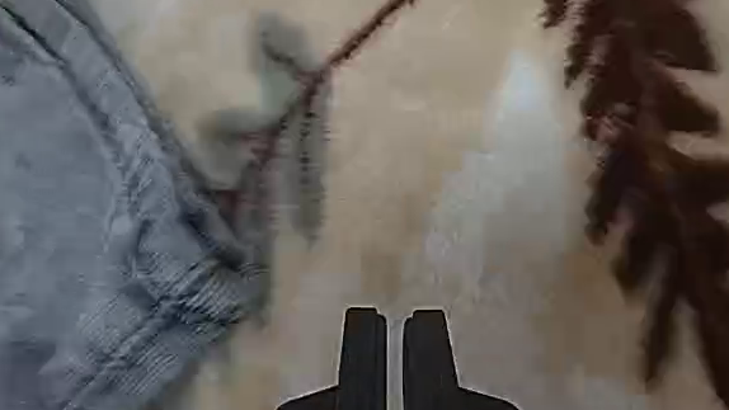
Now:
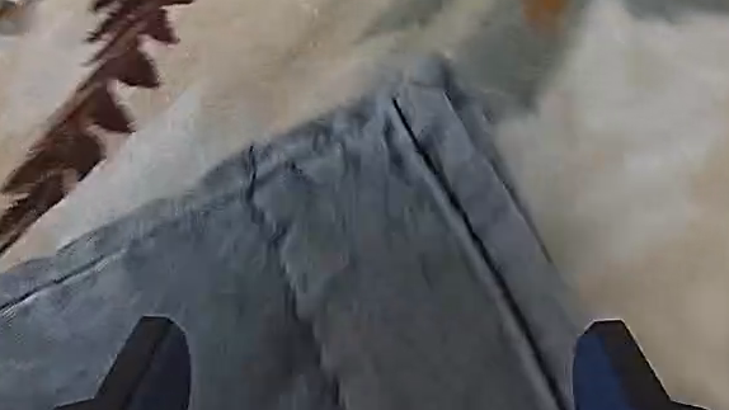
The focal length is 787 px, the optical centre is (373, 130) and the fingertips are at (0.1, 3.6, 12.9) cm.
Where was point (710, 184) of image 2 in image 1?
out of view
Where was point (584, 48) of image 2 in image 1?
out of view
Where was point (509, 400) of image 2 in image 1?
[87, 171]
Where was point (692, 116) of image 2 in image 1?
out of view
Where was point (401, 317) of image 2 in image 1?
[21, 146]
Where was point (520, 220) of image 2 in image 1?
[87, 37]
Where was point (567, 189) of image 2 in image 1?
[126, 0]
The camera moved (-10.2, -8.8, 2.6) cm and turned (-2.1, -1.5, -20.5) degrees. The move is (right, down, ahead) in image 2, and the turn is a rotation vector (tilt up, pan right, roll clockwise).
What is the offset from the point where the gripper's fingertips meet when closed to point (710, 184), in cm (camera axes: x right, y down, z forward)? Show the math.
Match in image 1: out of view, so can't triangulate
Estimated depth: about 18.8 cm
Right of the camera: about 8.6 cm
Down from the camera: about 1.4 cm
From the fingertips = (right, down, depth) - fingertips = (8.6, 1.4, 18.8) - (0.1, 3.6, 12.9) = (8.5, -2.2, 5.9) cm
If I closed now, would that point be between the fingertips? no
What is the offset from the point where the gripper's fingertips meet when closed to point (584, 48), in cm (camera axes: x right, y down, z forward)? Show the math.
Match in image 1: out of view, so can't triangulate
Estimated depth: about 22.3 cm
Right of the camera: about 6.2 cm
Down from the camera: about -2.4 cm
From the fingertips = (right, down, depth) - fingertips = (6.2, -2.4, 22.3) - (0.1, 3.6, 12.9) = (6.1, -6.0, 9.4) cm
If I closed now, would that point be between the fingertips? no
